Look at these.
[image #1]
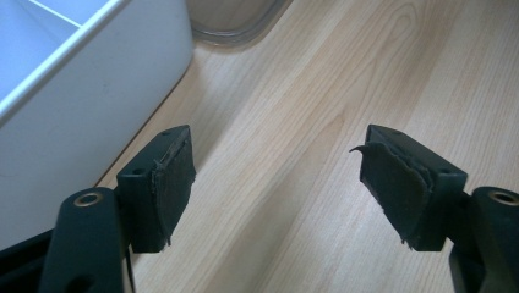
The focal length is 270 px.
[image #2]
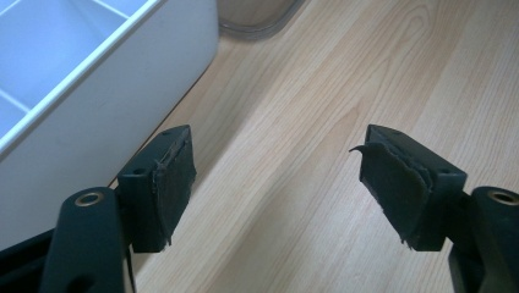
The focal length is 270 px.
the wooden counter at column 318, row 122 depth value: 179 mm
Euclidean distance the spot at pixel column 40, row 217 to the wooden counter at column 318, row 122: 157 mm
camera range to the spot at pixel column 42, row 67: 158 mm
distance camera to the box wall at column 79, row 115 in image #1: 109 mm
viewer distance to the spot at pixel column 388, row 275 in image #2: 147 mm
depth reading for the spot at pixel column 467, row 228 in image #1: 66 mm
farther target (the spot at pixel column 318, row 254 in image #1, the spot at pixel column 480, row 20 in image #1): the spot at pixel column 480, row 20 in image #1
